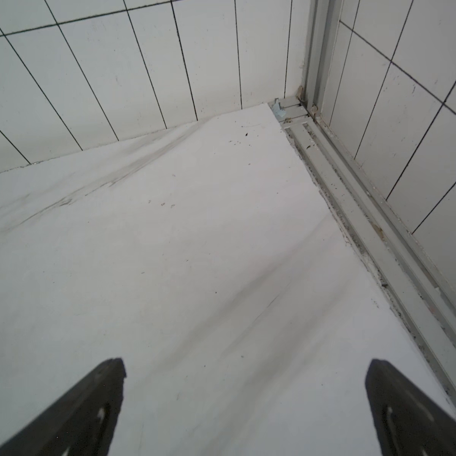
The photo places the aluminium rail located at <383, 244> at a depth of 26.9 centimetres.
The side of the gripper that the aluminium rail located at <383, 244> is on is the right.
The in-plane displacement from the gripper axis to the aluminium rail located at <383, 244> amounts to 14.4 centimetres to the right and 4.7 centimetres down.
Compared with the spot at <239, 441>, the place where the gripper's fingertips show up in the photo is higher.
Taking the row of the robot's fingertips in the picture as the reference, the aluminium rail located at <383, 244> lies above it.
